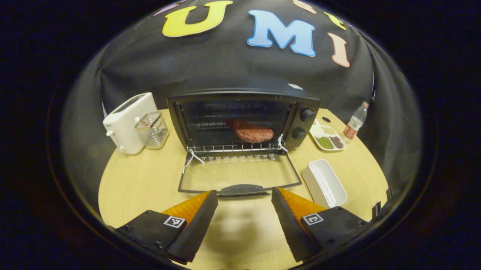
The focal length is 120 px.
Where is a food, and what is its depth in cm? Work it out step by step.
Location: (253, 133)
Edges: (229, 126), (270, 139)
Size in pixels = sqrt((270 - 229)**2 + (139 - 126)**2) = 43 px
Physical size ~ 11.6 cm
Distance = focal length * physical size / size in pixels = 120 * 11.6 / 43 = 32.4 cm
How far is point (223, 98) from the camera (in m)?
0.215
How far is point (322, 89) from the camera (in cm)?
52.7
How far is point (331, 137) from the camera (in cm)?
39.3
